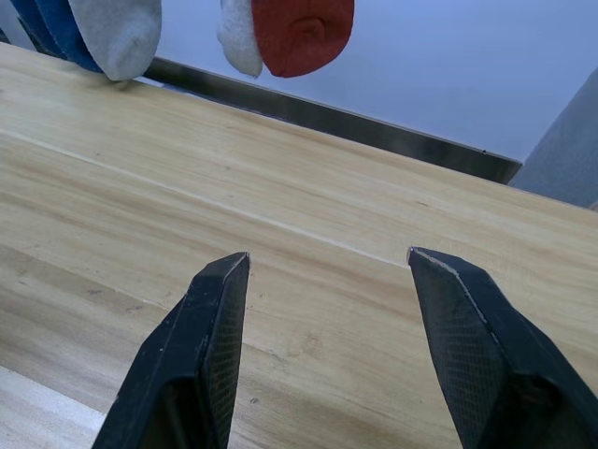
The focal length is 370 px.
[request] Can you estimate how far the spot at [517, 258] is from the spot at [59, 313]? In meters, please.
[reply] I get 0.294 meters.
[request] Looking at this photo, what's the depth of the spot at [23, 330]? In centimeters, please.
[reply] Somewhere near 20.1 centimeters.
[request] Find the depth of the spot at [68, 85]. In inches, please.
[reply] Somewhere near 13.0 inches.
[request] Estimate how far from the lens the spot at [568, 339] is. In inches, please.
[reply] It's roughly 8.6 inches from the lens.
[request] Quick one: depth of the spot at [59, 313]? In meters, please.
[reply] 0.207 meters or so.
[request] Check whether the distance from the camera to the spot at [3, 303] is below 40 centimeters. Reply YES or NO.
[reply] YES
